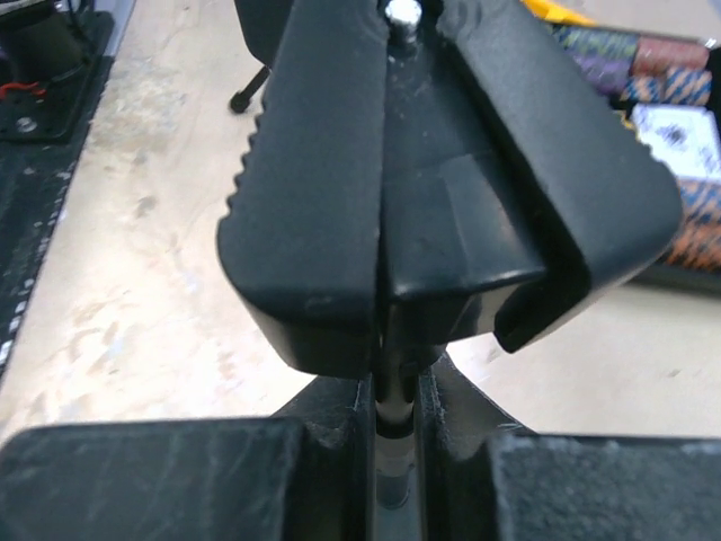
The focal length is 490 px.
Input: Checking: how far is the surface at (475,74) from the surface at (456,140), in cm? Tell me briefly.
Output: Going straight from the surface at (475,74) to the surface at (456,140) covers 1.0 centimeters.
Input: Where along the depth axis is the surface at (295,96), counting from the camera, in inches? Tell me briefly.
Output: The distance between the lens and the surface at (295,96) is 2.5 inches.
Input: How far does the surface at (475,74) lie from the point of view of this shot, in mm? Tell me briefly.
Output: The depth of the surface at (475,74) is 66 millimeters.
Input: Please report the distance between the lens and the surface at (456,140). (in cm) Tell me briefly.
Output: The surface at (456,140) appears at a camera distance of 6.5 centimeters.
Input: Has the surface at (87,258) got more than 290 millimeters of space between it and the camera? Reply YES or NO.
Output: YES
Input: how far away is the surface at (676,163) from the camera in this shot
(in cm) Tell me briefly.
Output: The camera is separated from the surface at (676,163) by 39.8 centimeters.
